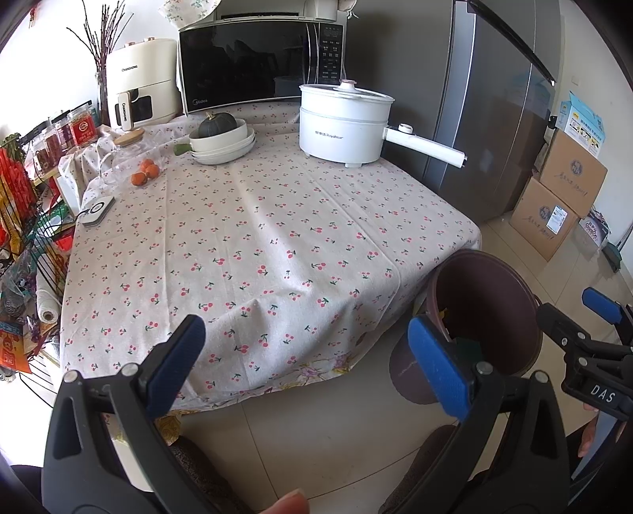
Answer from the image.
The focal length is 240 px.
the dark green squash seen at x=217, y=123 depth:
49.4 centimetres
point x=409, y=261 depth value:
31.6 centimetres
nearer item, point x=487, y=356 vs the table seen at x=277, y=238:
The table seen at x=277, y=238
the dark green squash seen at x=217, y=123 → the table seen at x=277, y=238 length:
36.3 centimetres
